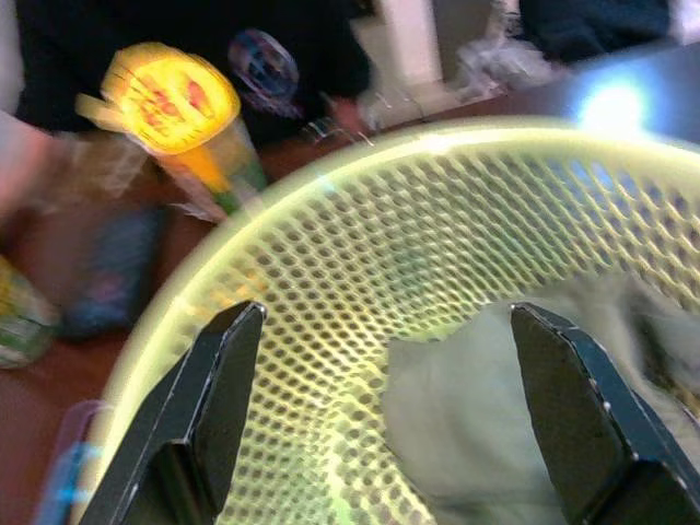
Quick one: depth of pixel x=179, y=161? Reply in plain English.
Close to 37.9 cm.
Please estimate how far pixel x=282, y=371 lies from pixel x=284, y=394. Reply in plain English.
1.4 cm or so.
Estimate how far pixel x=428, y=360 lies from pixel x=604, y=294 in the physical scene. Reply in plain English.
That's roughly 10.1 cm.
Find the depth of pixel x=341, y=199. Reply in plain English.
About 26.7 cm from the camera.
